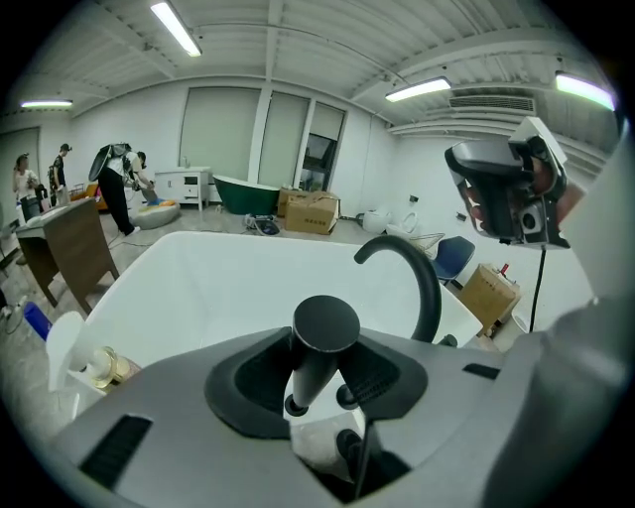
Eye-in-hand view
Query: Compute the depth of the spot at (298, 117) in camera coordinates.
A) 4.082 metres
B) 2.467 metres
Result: B) 2.467 metres
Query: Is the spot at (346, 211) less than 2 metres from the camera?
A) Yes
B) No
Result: B) No
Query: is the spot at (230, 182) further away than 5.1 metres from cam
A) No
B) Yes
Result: A) No
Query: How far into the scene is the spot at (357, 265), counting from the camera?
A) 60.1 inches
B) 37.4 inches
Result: B) 37.4 inches
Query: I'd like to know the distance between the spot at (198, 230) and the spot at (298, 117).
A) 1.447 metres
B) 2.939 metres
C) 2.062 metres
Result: B) 2.939 metres
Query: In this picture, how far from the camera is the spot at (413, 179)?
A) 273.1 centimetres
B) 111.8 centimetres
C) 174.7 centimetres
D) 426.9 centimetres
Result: A) 273.1 centimetres
